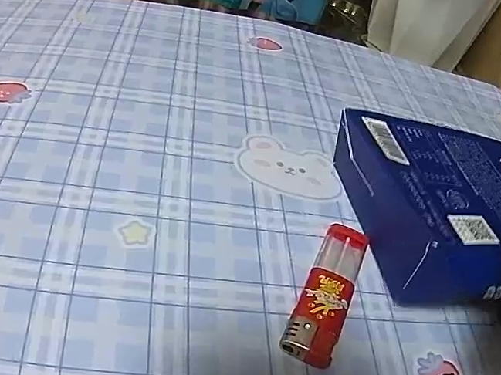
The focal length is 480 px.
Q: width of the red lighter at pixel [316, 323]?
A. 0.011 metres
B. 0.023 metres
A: B
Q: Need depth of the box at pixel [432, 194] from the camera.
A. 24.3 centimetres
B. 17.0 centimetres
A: A
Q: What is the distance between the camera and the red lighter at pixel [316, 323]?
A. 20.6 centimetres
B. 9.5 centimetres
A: A
